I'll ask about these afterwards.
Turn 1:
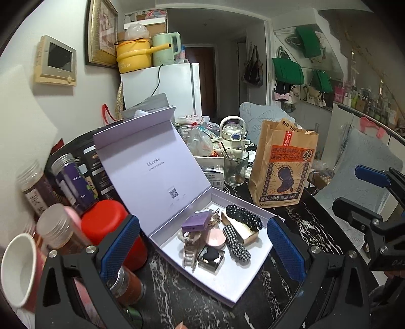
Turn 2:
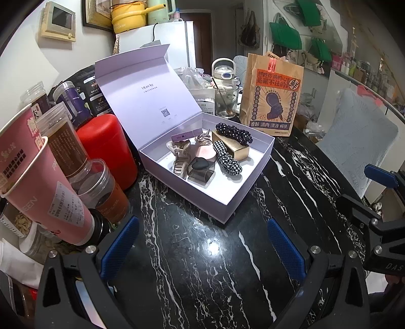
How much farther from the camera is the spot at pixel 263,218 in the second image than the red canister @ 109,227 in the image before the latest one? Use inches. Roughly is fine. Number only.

2

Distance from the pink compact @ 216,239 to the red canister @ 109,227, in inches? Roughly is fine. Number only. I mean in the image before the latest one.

9

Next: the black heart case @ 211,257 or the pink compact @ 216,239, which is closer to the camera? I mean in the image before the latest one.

black heart case

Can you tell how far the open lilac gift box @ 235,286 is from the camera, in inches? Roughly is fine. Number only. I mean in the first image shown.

10

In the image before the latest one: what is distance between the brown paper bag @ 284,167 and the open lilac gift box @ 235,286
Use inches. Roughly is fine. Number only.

12

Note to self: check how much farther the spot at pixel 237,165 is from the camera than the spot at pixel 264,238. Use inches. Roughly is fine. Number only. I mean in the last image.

3

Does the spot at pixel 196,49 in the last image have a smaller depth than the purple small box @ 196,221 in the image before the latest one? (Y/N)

N

